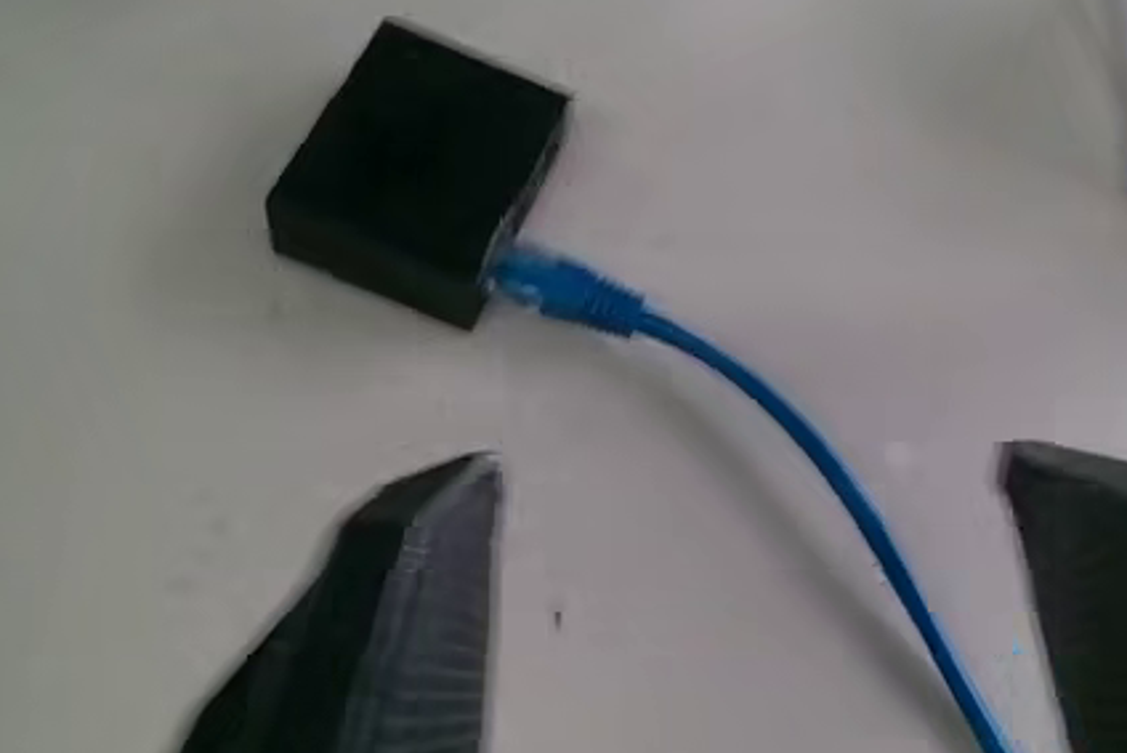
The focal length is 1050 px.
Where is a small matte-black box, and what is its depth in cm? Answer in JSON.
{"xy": [415, 176], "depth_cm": 21.4}
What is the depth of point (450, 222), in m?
0.211
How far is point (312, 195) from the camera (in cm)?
20.5
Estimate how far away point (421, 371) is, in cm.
20.6
